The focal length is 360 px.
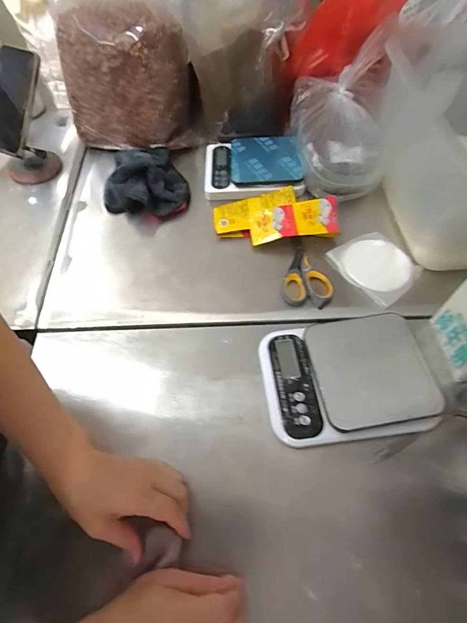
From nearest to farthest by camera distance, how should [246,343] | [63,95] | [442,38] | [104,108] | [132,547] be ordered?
[132,547] < [246,343] < [442,38] < [104,108] < [63,95]

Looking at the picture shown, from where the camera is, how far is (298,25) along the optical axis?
2.318 feet

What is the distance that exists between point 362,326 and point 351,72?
0.411 meters

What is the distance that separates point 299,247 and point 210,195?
189 mm

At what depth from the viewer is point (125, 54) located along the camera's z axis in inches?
22.58

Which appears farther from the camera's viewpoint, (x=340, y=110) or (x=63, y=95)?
(x=63, y=95)

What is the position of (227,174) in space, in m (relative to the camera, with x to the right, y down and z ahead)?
(-0.011, -0.243, 0.642)

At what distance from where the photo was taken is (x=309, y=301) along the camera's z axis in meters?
0.517

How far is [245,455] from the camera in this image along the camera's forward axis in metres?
0.429

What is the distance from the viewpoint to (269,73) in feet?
1.984

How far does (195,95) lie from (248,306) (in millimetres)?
451

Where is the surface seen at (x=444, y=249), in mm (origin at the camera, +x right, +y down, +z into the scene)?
(290, -85, 497)

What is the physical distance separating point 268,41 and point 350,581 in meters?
0.714

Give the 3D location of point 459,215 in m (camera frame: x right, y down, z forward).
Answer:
(0.279, -0.119, 0.446)

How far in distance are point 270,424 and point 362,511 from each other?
0.431 feet

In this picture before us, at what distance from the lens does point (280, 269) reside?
0.545 meters

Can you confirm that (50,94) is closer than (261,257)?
No

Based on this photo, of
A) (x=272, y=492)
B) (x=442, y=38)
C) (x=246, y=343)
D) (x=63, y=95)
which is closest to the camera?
(x=272, y=492)

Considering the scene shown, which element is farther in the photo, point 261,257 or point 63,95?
point 63,95

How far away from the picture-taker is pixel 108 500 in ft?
1.096

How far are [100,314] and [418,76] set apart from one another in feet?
2.022

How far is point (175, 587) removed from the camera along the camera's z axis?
0.318m

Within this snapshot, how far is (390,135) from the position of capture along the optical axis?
1.860 ft
